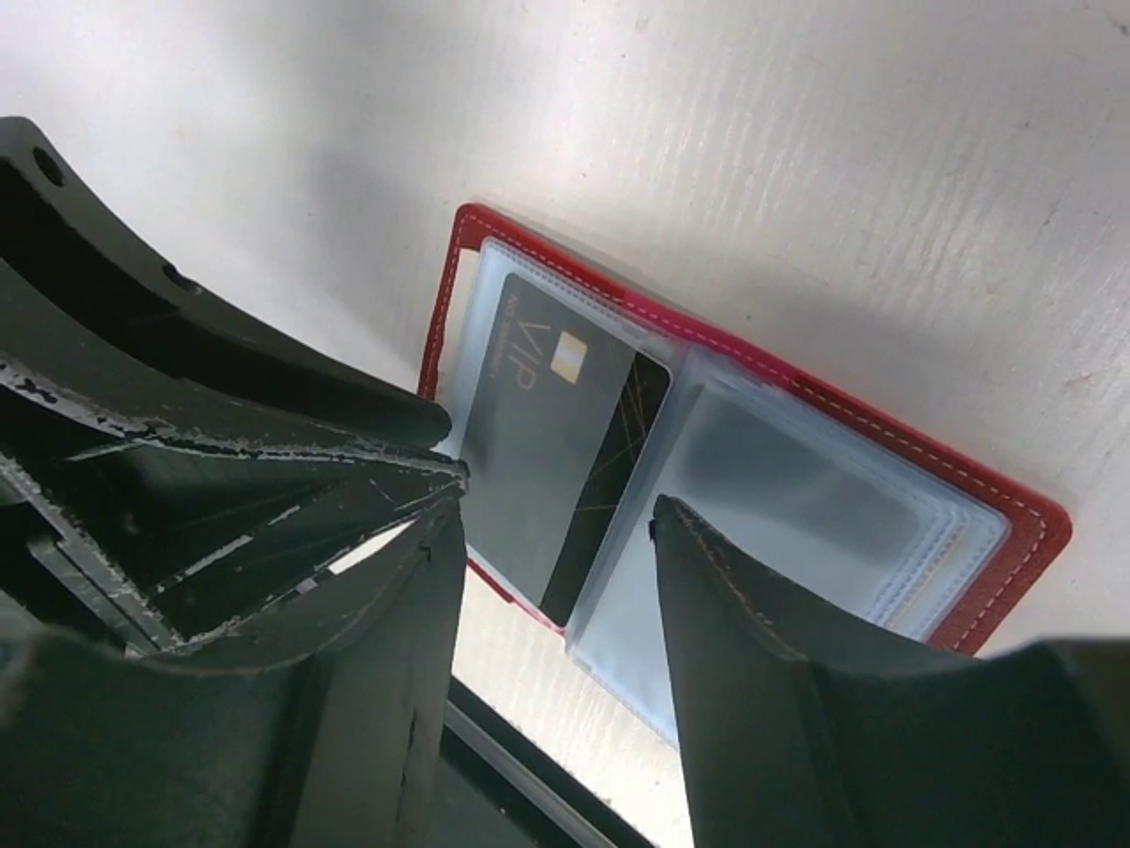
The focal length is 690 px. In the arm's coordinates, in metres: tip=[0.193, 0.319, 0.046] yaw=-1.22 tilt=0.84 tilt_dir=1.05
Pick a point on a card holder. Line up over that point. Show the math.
Card holder: pixel (876, 516)
Spot straight below the gripper: (635, 474)
Gap right in the picture ≈ 0.057 m
Gap up in the picture ≈ 0.001 m
Picture right, in the arm's axes = (cos(yaw), sin(yaw)) = (cos(-1.22), sin(-1.22)) = (0.344, -0.939)
Picture up, in the arm's axes = (-sin(yaw), cos(yaw)) = (0.939, 0.344)
Move = gap right × picture right + gap up × picture up = 0.057 × (0.344, -0.939) + 0.001 × (0.939, 0.344) = (0.021, -0.053) m
Goal = tip + move = (0.193, 0.319) + (0.021, -0.053) = (0.214, 0.266) m
Length of the move = √(0.021² + (-0.053)²) = 0.057 m
Already lined up (within 0.02 m)? 0.057 ≥ 0.02, so no
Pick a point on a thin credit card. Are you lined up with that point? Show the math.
Thin credit card: pixel (567, 401)
Spot straight below the gripper: (635, 474)
Gap right in the picture ≈ -0.021 m
Gap up in the picture ≈ 0.016 m
Picture right, in the arm's axes = (cos(yaw), sin(yaw)) = (cos(-1.22), sin(-1.22)) = (0.344, -0.939)
Picture up, in the arm's axes = (-sin(yaw), cos(yaw)) = (0.939, 0.344)
Move = gap right × picture right + gap up × picture up = -0.021 × (0.344, -0.939) + 0.016 × (0.939, 0.344) = (0.008, 0.025) m
Goal = tip + move = (0.193, 0.319) + (0.008, 0.025) = (0.201, 0.344) m
Length of the move = √(0.008² + 0.025²) = 0.026 m
Lined up (within 0.02 m)? 0.026 ≥ 0.02, so no
